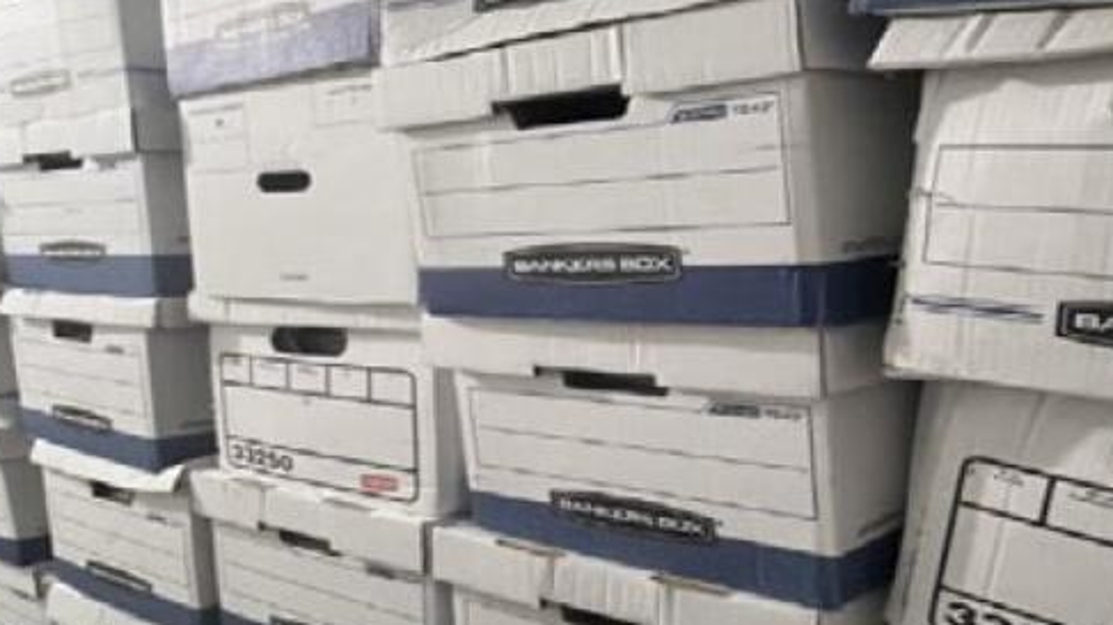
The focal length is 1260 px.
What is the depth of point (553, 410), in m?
0.831
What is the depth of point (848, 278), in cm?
69.7
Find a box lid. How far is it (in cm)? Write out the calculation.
Pixel: (637, 58)
Edges: (381, 95), (871, 21)
Size in pixels = √((871 − 381)² + (95 − 21)²) = 496 px
Actual size ≈ 27.8 cm
Distance from the camera = focal length × actual size / size in pixels = 1260 × 27.8 / 496 = 70.6 cm
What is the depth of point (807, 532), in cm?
71.6
